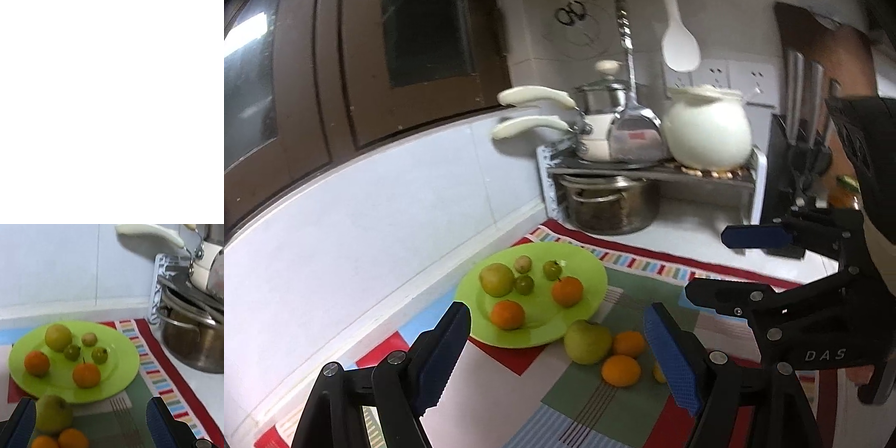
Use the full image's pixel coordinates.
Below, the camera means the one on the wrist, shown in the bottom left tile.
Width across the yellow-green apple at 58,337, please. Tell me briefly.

I'd say 4.8 cm.

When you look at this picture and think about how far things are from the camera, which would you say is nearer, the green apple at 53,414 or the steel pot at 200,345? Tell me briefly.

Going with the green apple.

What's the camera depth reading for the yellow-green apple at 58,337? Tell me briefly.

37.9 cm, roughly.

